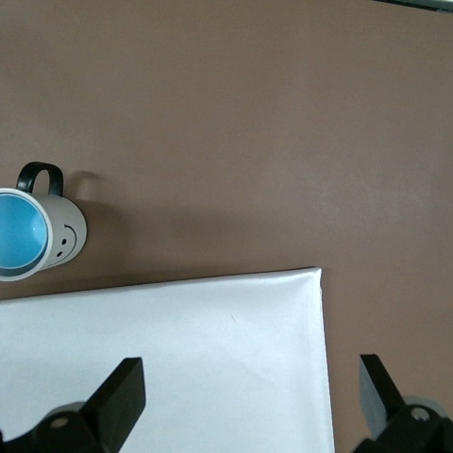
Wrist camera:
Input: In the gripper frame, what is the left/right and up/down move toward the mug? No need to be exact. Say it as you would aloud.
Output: twenty-seven centimetres left and two centimetres up
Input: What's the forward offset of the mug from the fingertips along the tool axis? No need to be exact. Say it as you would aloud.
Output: twenty-five centimetres
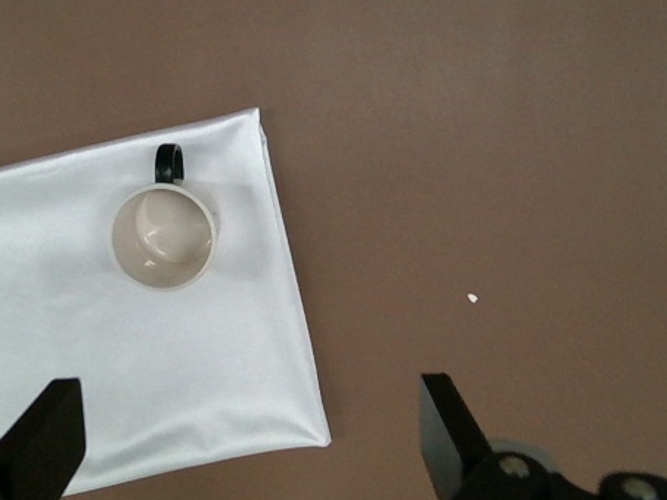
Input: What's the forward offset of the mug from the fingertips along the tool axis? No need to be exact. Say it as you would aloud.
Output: forty-one centimetres
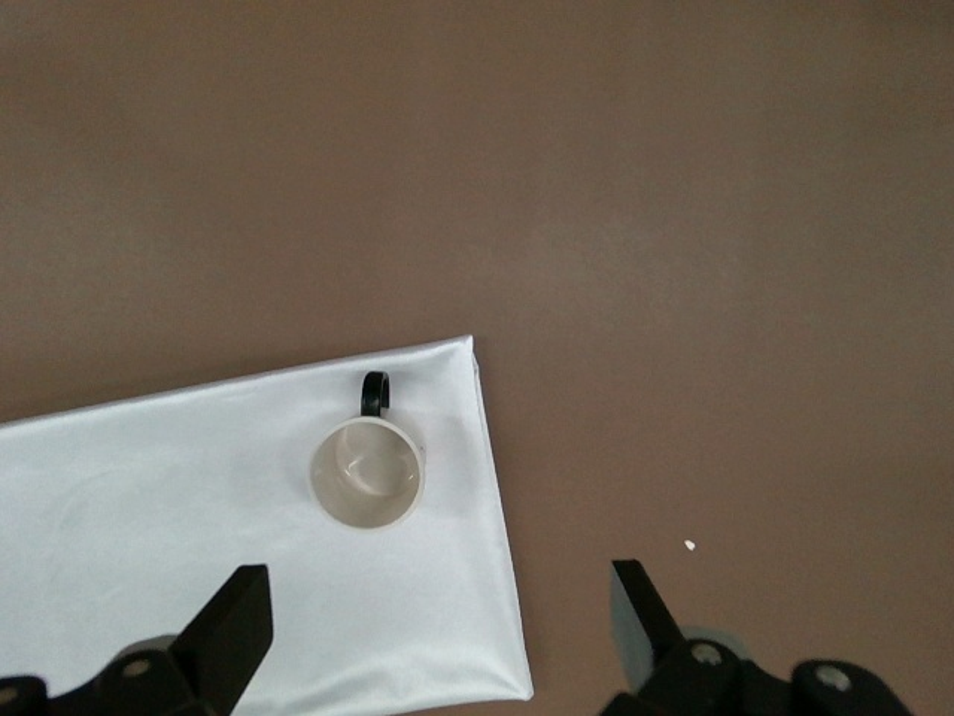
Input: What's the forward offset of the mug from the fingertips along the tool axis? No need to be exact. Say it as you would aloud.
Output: thirty-seven centimetres
